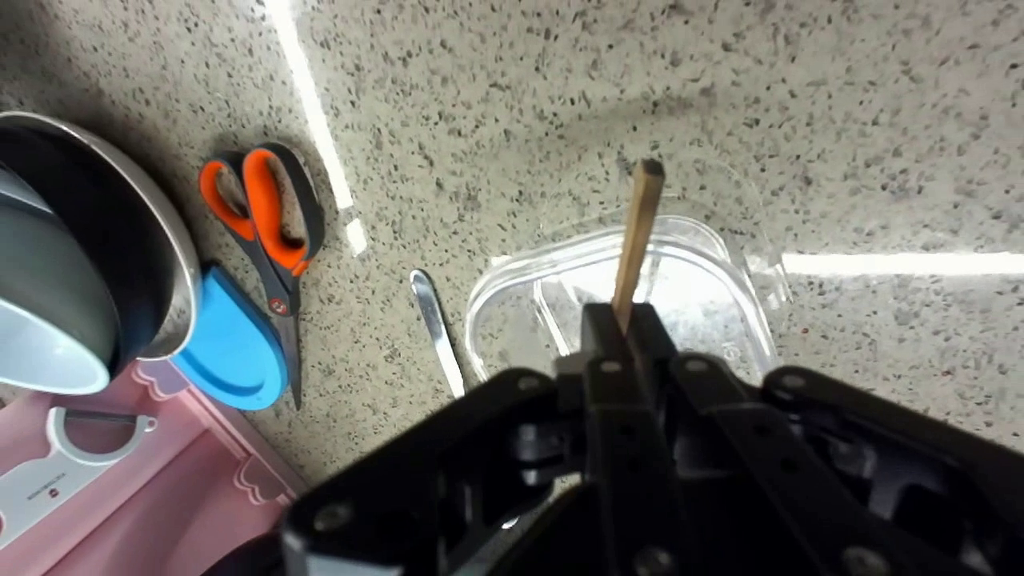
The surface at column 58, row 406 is 82 mm above the counter.
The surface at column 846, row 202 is 0 mm above the counter.
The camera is 256 mm above the counter.
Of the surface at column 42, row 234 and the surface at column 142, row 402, the surface at column 42, row 234 is higher.
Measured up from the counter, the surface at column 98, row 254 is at 69 mm.
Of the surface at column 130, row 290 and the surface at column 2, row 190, the surface at column 2, row 190 is higher.
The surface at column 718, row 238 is 0 mm above the counter.
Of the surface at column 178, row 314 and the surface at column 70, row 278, the surface at column 70, row 278 is higher.
